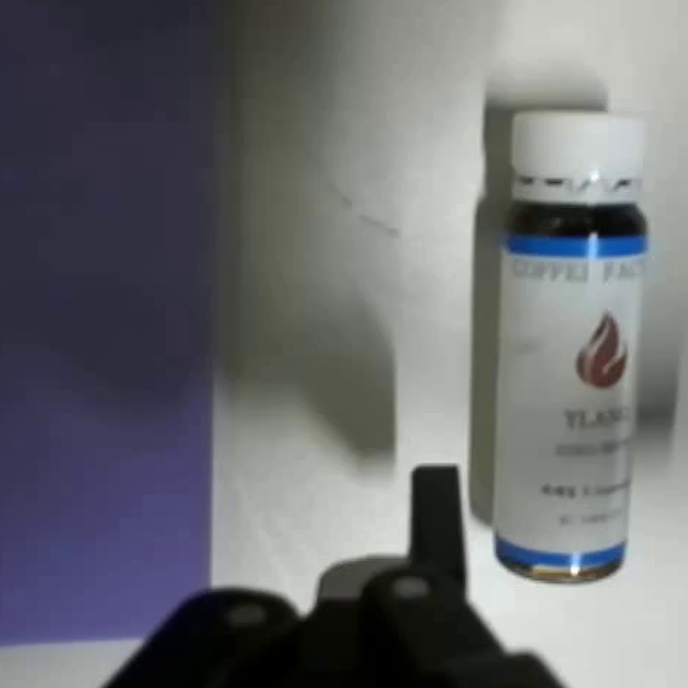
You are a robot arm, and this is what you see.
the bottle long side ... 80 mm.
the bottle distance from lens ... 178 mm.
the bottle width across ... 23 mm.
